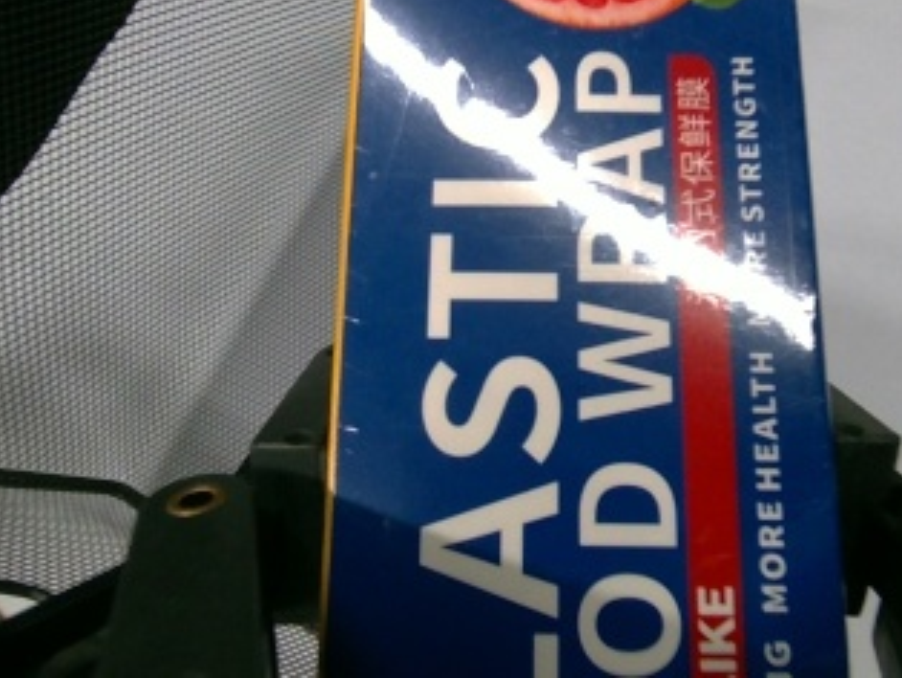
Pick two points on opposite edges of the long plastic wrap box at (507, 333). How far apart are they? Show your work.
Real size ≈ 5.4 cm
Opposite edges: (337, 333), (823, 333)
Size in pixels = 823 - 337 = 486 px
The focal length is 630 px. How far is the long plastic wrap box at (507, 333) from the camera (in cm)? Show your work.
Depth = focal length * real size / size in pixels = 630 * 5.4 / 486 = 7.0 cm
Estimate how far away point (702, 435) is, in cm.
6.7
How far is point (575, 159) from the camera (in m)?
0.07
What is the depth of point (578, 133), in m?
0.07
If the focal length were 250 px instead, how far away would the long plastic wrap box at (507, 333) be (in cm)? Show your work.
Depth = focal length * real size / size in pixels = 250 * 5.4 / 486 = 2.8 cm
